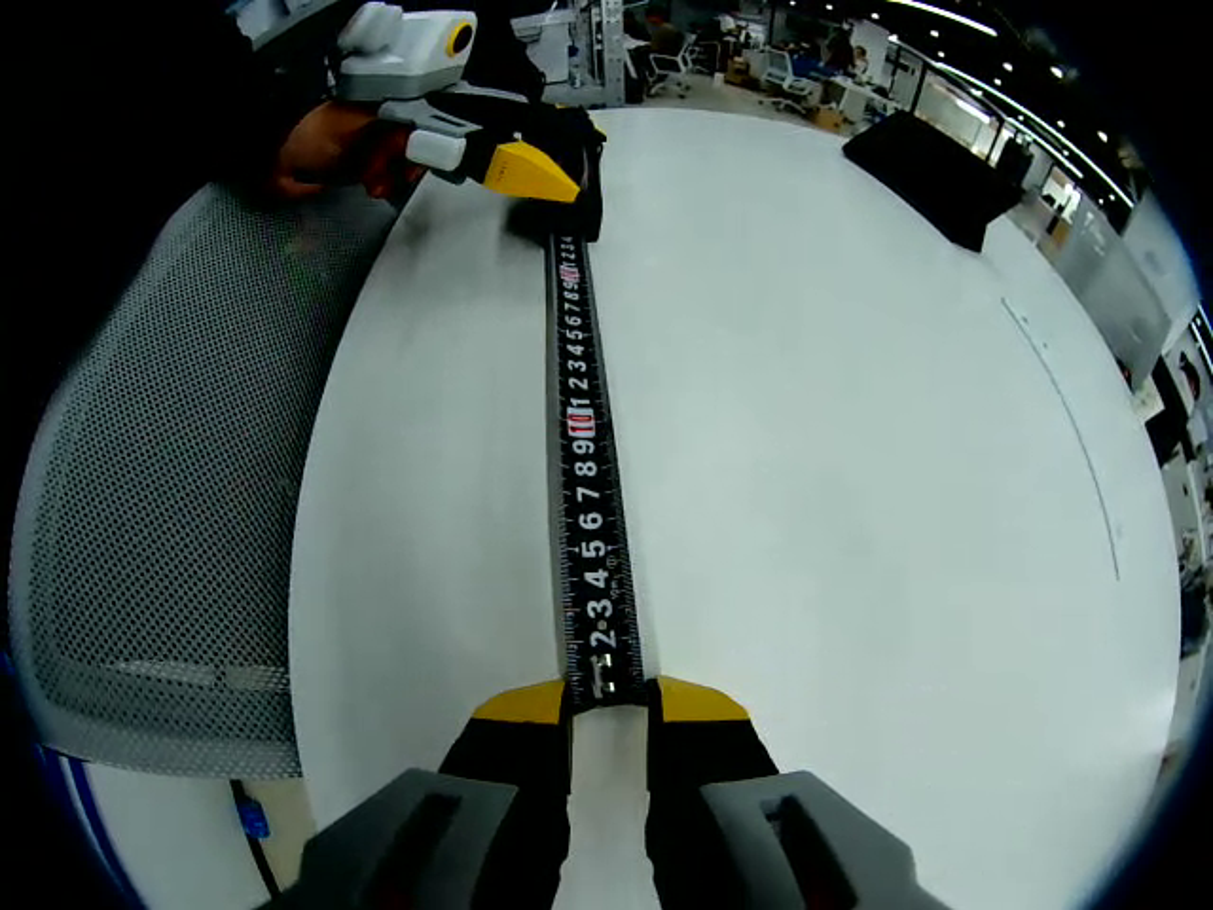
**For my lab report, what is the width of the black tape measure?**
2.2 centimetres

